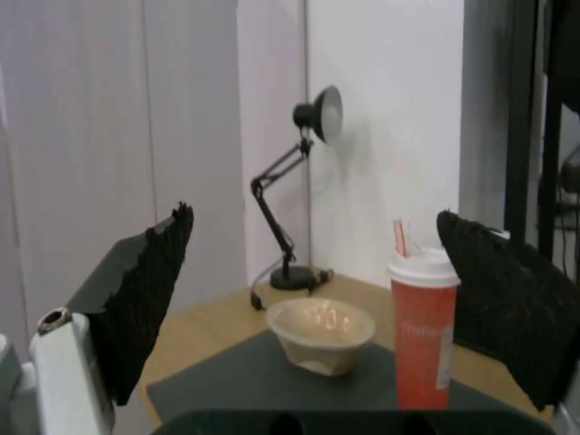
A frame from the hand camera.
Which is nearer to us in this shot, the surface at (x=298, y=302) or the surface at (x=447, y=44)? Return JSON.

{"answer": "surface at (x=298, y=302)"}

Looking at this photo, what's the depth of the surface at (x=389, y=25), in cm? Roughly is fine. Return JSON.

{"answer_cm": 84}

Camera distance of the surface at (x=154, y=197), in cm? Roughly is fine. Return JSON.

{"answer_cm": 114}

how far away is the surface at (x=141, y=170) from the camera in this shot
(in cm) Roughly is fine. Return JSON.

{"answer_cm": 110}

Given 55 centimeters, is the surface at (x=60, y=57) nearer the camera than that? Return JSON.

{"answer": false}

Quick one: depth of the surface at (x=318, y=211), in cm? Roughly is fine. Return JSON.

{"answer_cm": 111}

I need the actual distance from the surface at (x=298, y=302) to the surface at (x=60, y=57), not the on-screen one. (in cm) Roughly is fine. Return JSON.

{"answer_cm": 97}

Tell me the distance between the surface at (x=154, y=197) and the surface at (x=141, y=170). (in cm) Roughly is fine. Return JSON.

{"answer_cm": 9}

